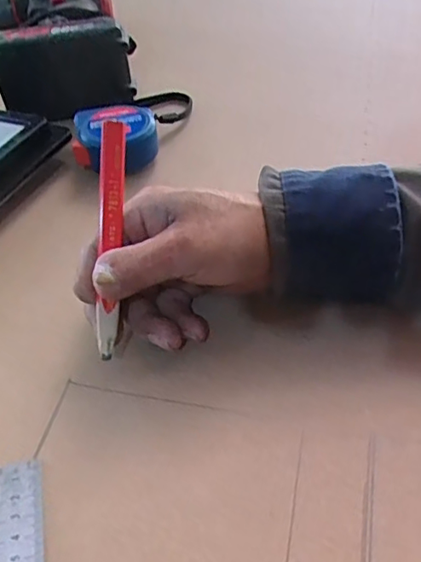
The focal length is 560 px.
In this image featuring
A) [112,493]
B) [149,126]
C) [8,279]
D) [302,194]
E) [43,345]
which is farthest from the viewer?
[149,126]

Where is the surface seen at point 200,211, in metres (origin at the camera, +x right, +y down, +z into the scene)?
(-0.005, -0.038, 0.306)

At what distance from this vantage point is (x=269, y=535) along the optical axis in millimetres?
267

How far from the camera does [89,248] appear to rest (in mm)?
318

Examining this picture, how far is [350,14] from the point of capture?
2.066ft

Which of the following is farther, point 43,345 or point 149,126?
point 149,126

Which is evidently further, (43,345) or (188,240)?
(43,345)

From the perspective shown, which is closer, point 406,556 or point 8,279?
point 406,556

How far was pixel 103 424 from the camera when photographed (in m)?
0.310

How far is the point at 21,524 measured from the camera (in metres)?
0.274

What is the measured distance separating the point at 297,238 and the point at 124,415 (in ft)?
0.449

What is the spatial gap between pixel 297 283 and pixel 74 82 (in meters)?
0.298

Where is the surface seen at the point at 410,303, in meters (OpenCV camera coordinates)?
(0.120, 0.013, 0.336)

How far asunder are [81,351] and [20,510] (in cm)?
9.6

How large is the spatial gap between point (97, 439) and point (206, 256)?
11.5 cm

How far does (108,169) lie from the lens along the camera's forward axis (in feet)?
1.031

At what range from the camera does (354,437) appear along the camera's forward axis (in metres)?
0.299

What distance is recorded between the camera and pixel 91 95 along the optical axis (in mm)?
503

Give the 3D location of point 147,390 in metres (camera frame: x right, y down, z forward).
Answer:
(-0.036, 0.063, 0.322)

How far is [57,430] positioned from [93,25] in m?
0.341

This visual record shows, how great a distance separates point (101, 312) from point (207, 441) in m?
0.091

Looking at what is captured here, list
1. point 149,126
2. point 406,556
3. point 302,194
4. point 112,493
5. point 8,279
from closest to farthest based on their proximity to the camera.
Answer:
point 406,556
point 112,493
point 302,194
point 8,279
point 149,126

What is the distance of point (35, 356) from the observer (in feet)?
1.125
